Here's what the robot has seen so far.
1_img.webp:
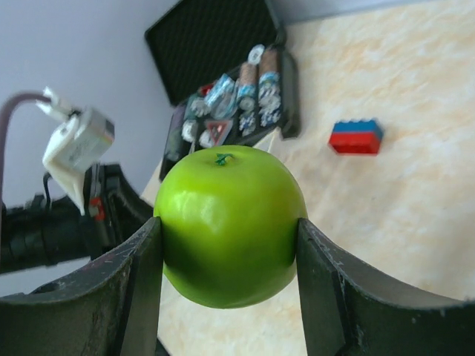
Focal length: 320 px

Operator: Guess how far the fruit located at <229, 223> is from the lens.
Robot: 12.4 centimeters.
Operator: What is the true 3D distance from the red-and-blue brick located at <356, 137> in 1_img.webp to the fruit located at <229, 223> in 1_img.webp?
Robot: 36.6 centimeters.
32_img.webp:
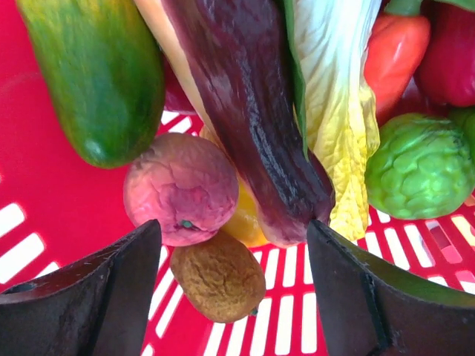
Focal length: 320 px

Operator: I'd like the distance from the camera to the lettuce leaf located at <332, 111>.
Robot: 18.4 centimeters.
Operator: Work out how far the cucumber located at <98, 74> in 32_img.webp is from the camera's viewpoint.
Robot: 13.6 centimeters.
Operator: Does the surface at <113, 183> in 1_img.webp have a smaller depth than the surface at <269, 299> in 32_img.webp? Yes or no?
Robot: No.
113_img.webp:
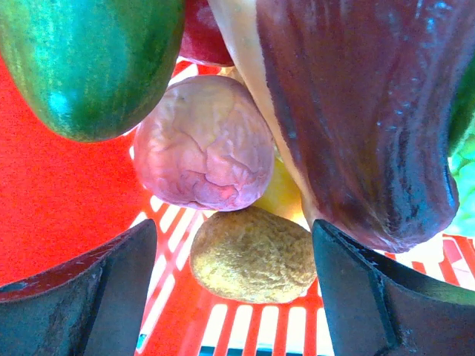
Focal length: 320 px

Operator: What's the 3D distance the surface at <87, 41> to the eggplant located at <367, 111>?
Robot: 6.8 centimeters.
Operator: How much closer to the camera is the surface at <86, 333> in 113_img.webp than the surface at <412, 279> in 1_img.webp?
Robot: 26.9 centimeters.
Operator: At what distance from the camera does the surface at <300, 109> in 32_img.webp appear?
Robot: 12.5 centimeters.
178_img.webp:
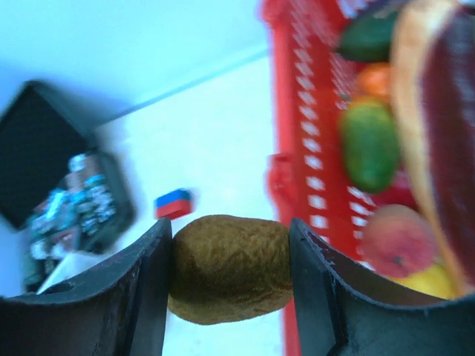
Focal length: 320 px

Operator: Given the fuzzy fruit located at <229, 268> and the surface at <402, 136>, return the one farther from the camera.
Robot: The surface at <402, 136>.
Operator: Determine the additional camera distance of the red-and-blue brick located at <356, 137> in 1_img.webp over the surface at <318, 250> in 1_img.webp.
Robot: 33.9 centimeters.
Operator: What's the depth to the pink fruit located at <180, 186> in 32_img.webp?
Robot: 16.3 centimeters.
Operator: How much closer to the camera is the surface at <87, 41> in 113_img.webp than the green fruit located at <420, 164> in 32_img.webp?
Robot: 11.8 centimeters.
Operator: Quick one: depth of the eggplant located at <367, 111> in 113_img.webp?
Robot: 7.9 centimeters.
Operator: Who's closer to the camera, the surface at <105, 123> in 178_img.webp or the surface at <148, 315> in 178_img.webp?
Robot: The surface at <148, 315> in 178_img.webp.
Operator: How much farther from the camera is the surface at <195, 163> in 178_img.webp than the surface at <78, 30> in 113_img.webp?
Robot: 54.8 centimeters.
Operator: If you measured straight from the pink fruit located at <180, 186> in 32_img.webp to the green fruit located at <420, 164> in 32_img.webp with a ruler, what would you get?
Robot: 14.4 centimeters.
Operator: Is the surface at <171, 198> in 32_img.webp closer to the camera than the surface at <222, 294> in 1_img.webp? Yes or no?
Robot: No.
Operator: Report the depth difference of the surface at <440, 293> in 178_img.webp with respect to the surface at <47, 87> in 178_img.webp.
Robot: -47.2 centimeters.
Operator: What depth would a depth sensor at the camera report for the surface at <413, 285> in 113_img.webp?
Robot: 7.4 centimeters.
